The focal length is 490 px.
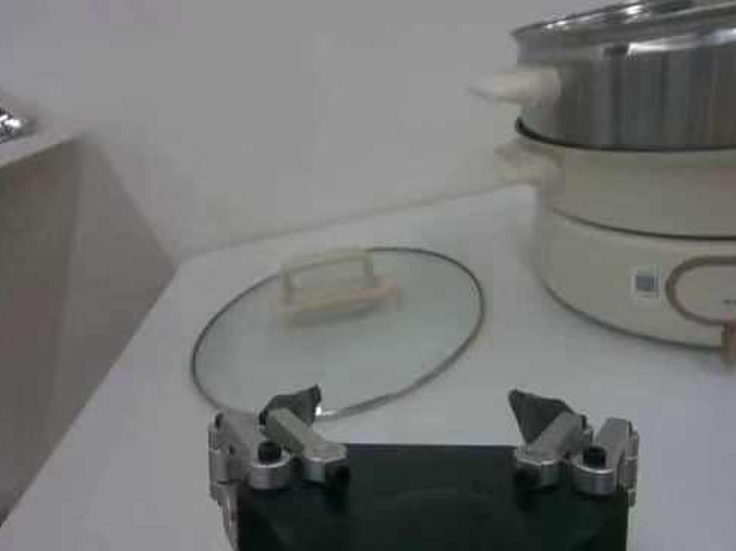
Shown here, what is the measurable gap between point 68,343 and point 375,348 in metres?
0.603

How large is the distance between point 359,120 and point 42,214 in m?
0.451

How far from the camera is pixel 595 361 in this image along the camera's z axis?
348 millimetres

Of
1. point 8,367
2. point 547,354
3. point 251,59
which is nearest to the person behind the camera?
point 547,354

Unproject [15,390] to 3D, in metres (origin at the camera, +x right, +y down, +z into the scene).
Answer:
(-0.567, 0.185, 0.827)

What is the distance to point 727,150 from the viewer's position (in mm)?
252

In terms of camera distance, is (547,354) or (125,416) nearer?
(547,354)

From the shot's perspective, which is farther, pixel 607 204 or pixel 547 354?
pixel 547 354

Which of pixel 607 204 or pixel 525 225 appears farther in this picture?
pixel 525 225

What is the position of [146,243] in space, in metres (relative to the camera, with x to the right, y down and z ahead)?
(-0.315, -0.046, 0.724)

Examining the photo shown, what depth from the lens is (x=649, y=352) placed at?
342mm

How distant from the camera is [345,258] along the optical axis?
46.4cm

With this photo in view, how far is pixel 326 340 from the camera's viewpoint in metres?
0.447

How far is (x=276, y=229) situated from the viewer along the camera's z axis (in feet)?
2.363

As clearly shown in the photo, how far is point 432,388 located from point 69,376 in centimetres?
70.4

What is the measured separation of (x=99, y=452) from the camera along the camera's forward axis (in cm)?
38.7

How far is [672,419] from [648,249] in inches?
4.27

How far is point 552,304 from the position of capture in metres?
0.421

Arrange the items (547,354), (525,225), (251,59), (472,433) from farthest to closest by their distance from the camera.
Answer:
1. (251,59)
2. (525,225)
3. (547,354)
4. (472,433)

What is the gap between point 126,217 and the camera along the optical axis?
0.705m

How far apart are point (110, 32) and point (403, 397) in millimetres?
556

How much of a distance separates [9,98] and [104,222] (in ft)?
0.584

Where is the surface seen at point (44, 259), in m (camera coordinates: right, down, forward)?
(-0.459, -0.022, 0.727)
